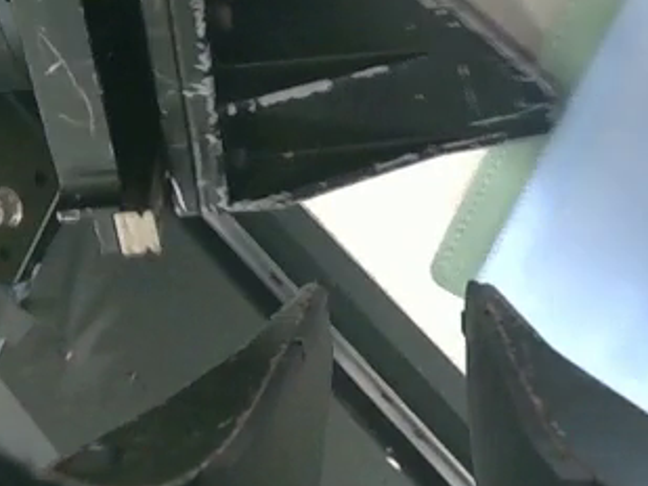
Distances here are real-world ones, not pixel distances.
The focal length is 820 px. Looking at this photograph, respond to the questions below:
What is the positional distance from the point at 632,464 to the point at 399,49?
0.109m

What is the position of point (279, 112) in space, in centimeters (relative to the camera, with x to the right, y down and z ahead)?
(-0.8, -2.6, 16.1)

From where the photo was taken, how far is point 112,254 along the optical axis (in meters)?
0.285

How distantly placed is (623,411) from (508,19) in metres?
0.127

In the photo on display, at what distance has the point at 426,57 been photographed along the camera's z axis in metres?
0.164

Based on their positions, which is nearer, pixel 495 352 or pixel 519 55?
pixel 495 352

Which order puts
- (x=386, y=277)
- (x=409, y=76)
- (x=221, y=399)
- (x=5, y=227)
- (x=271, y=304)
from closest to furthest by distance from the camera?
1. (x=221, y=399)
2. (x=409, y=76)
3. (x=386, y=277)
4. (x=271, y=304)
5. (x=5, y=227)

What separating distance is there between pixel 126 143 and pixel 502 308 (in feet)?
0.230

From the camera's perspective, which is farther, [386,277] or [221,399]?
[386,277]

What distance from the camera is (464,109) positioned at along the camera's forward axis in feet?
0.568

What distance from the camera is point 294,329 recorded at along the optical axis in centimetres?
11.8

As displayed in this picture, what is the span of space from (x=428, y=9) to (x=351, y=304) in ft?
0.346

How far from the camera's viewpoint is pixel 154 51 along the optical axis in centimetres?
14.0

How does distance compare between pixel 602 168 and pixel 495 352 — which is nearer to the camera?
pixel 495 352

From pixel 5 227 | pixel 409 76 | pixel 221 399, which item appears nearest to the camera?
pixel 221 399

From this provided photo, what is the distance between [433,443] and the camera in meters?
0.236

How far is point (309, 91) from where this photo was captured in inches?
6.26

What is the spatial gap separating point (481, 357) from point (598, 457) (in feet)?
0.122

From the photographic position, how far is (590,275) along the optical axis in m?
0.189

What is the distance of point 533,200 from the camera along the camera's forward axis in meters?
0.192

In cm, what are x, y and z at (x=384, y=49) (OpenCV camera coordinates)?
(1.2, -3.9, 16.1)

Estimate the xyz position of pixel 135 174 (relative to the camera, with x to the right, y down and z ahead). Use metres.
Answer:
(-0.033, -0.012, 0.147)

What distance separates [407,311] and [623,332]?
0.063 m
